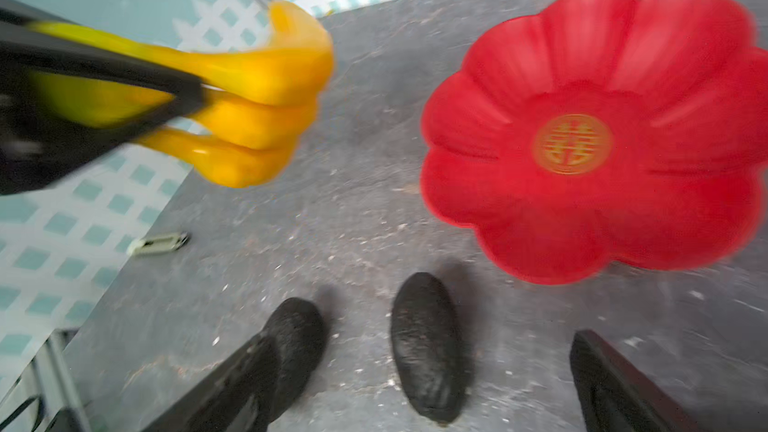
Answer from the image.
Operator: How far from the tips of my gripper is the red flower-shaped fruit bowl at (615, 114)? A rough figure will do. Tell me briefly.
Robot: 265 mm in a straight line.
